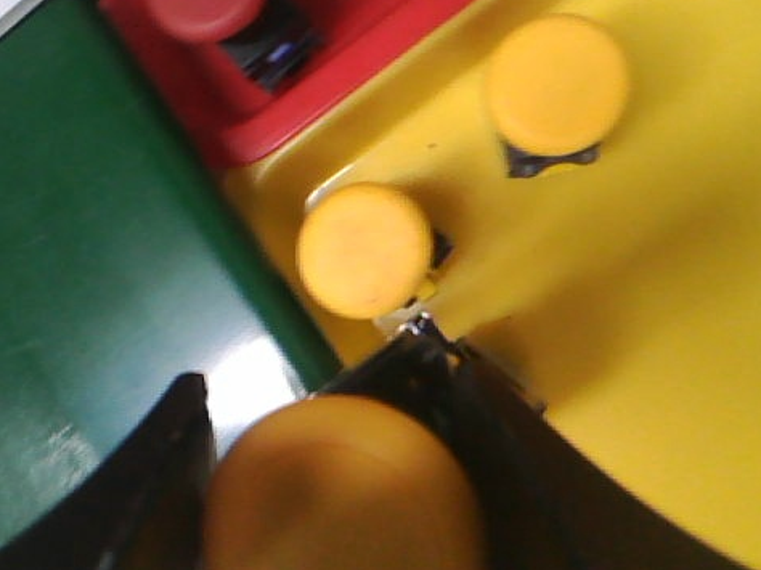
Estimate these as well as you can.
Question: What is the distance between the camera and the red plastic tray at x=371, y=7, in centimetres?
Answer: Roughly 30.0 centimetres

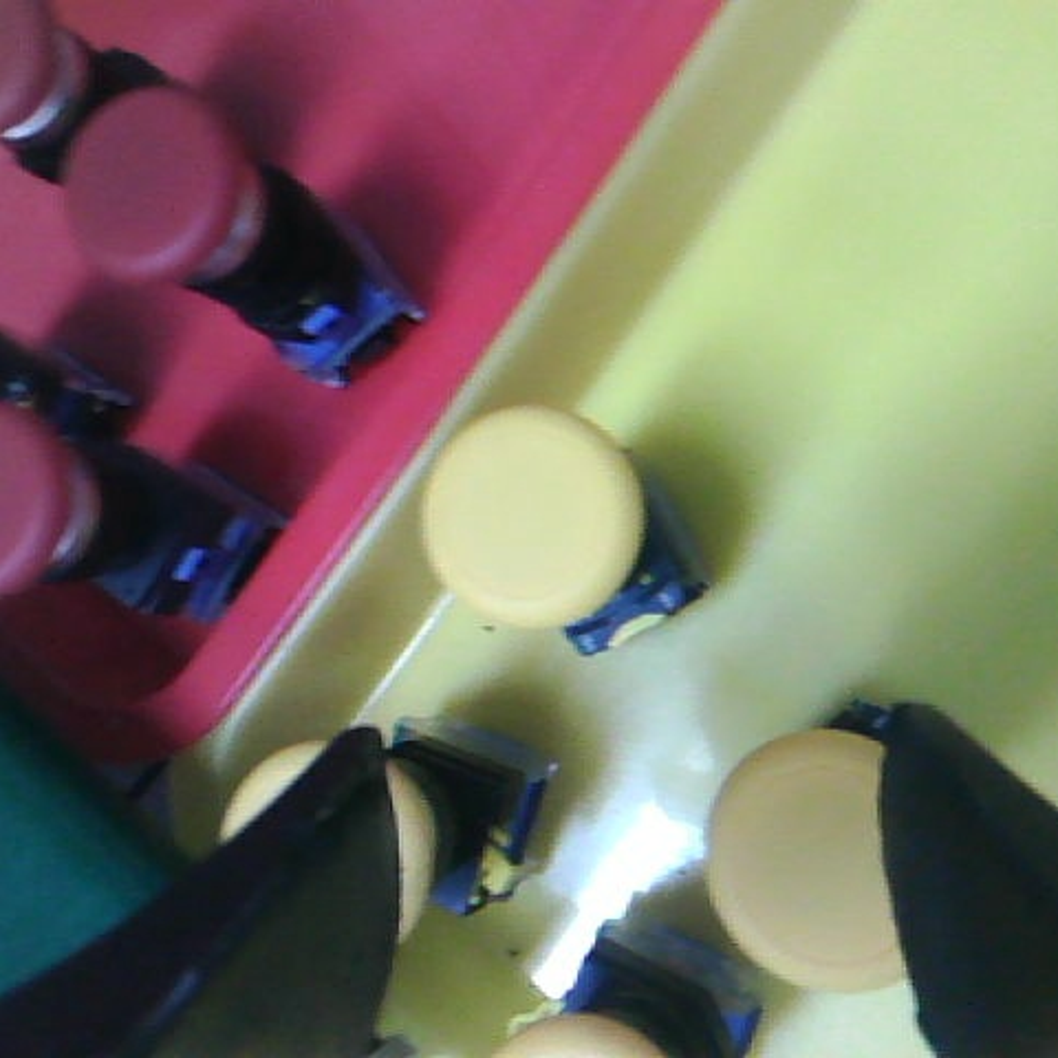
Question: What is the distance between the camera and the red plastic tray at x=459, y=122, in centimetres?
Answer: Roughly 27.9 centimetres

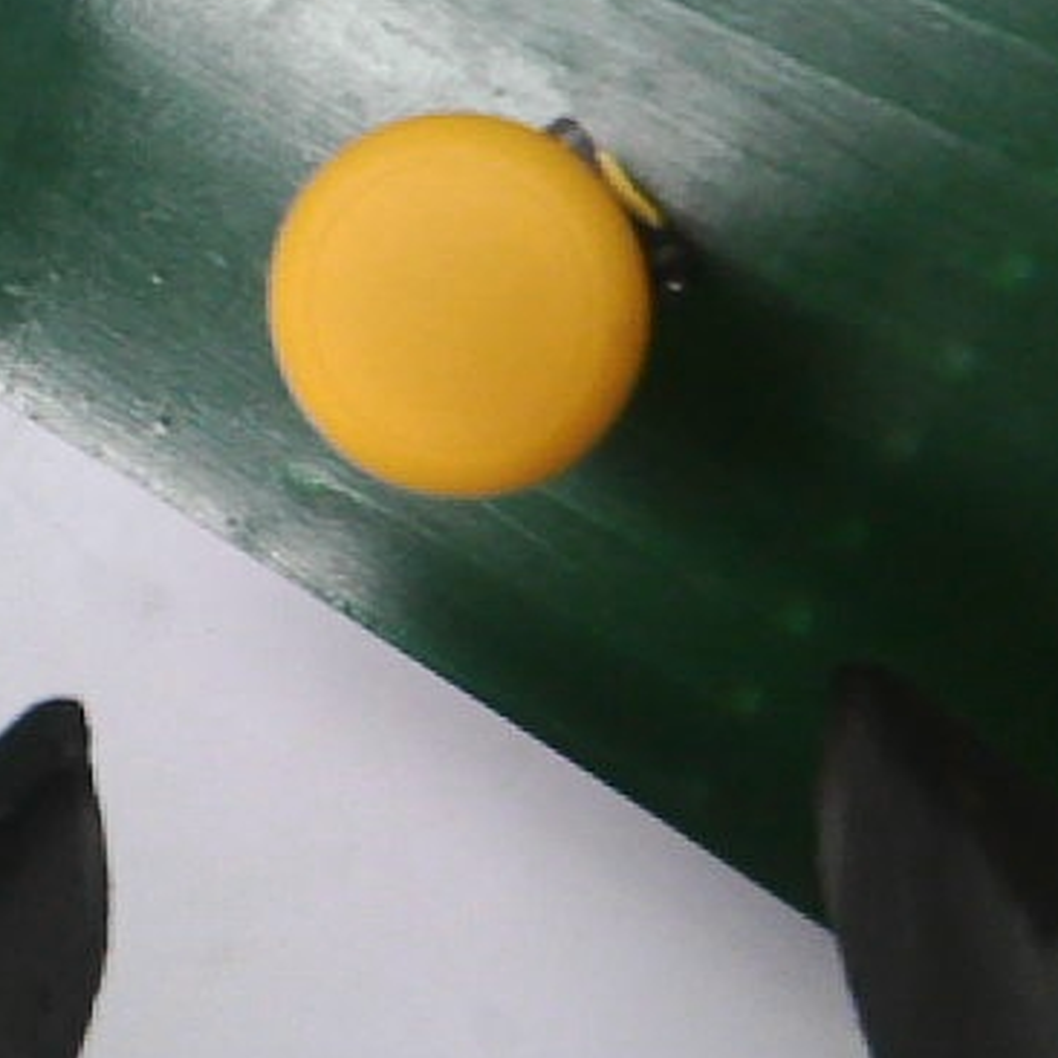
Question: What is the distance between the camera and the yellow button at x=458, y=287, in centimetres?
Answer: Roughly 13.9 centimetres

